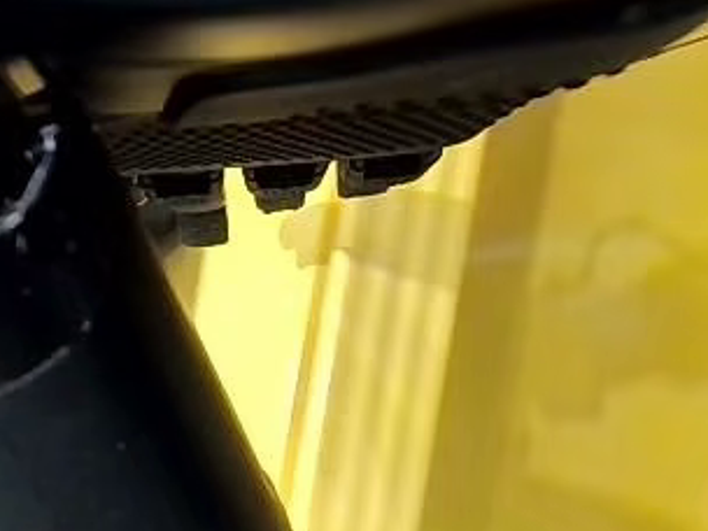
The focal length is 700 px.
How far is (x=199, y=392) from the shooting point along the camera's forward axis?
2.74 inches

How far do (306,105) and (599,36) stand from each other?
2.7cm

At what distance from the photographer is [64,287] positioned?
0.201 ft

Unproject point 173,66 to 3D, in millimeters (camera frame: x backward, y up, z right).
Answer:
(-63, 18, -16)

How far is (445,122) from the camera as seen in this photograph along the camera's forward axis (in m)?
0.09

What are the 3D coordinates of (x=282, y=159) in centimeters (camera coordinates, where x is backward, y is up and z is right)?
(-9.1, 1.3, -0.9)

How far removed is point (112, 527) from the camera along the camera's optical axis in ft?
0.21

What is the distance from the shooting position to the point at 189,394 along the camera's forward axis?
69mm

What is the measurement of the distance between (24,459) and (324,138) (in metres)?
0.05

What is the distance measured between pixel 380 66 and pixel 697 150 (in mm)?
191

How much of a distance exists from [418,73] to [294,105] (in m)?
0.01

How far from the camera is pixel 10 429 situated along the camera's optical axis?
59 millimetres

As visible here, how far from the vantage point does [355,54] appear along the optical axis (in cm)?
6.8

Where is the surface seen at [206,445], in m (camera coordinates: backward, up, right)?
(-0.069, -0.018, -0.015)

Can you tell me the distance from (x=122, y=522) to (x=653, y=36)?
68mm

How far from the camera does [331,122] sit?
0.08 metres

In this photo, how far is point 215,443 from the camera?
0.07 meters
